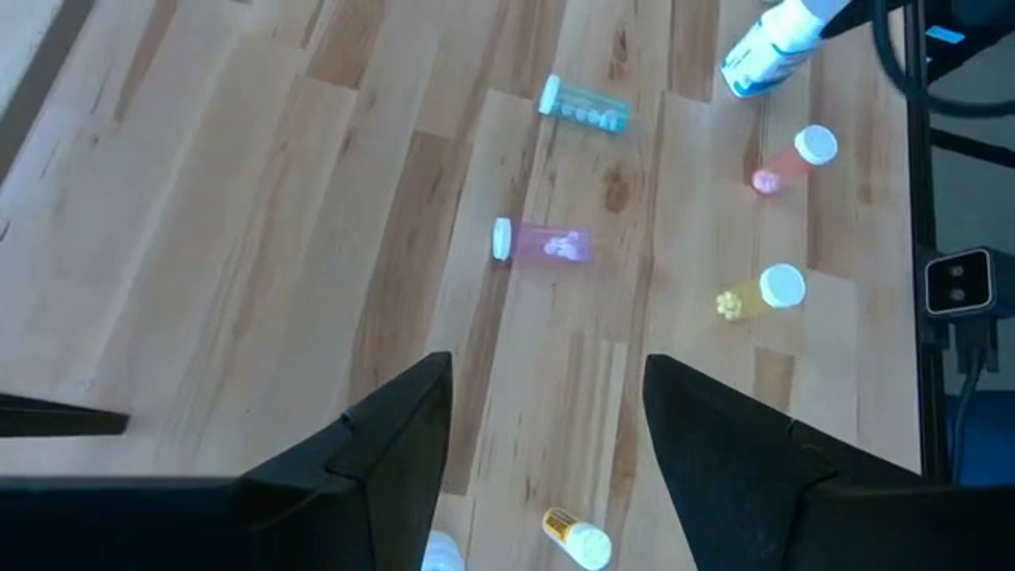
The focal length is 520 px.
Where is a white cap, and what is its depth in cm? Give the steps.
Position in the image: (784, 286)
Edges: (760, 286), (804, 286)
Apparent size = 804 − 760 = 44 px
Physical size ≈ 2.8 cm
Depth = focal length × physical size / apparent size = 520 × 2.8 / 44 = 33.1 cm
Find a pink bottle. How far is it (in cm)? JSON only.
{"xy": [812, 151], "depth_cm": 34.2}
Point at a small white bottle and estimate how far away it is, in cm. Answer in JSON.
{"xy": [777, 46], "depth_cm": 36.9}
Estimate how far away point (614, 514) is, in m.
0.32
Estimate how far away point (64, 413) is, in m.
0.24
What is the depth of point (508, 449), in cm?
32.0
